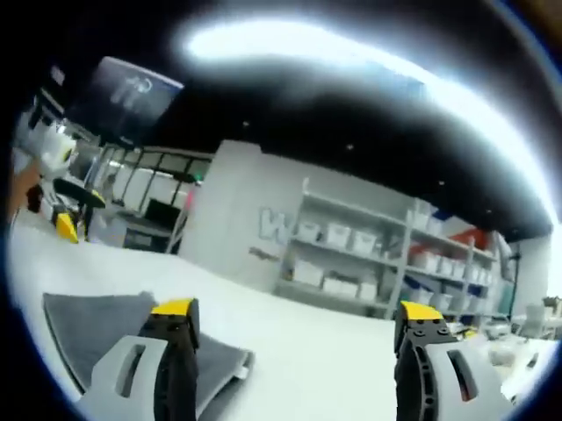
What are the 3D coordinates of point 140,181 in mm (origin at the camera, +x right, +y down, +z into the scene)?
(-3707, -927, 3380)

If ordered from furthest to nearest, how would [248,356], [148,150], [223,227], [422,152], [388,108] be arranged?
[148,150], [223,227], [422,152], [388,108], [248,356]

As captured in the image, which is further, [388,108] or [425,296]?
[425,296]

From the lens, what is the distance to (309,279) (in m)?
2.31

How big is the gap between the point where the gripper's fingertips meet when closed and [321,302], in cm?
268.0

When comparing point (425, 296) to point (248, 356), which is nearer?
point (248, 356)

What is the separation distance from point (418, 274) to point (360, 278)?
3.794ft

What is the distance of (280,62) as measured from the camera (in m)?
1.48

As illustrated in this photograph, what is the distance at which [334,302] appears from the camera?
2517 mm

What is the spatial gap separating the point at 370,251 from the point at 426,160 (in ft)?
5.21

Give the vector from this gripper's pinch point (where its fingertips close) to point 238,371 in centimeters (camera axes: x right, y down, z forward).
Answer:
(-10.7, 21.1, 10.9)

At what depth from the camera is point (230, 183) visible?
2846 millimetres

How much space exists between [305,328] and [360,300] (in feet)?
5.97

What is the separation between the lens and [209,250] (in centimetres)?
262.7

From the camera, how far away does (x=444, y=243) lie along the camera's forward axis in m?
2.21

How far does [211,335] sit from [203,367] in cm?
15.0

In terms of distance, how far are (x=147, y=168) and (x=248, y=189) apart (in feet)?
9.89

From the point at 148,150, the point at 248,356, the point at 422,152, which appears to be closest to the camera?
the point at 248,356

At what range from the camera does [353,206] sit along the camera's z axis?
222.0 cm

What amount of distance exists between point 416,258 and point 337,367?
2.66 metres

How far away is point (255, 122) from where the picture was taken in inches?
101.20

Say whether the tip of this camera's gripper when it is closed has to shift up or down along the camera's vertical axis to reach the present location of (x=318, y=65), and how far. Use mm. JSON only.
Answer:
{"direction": "up", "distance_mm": 1645}

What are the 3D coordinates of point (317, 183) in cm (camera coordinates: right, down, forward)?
(40.2, -58.9, 299.4)

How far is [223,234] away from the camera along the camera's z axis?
2.70 meters

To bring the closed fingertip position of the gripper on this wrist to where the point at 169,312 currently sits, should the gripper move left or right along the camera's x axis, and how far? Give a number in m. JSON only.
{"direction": "left", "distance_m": 0.085}

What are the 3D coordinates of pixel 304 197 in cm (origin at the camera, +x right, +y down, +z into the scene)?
(14.6, -28.0, 236.2)
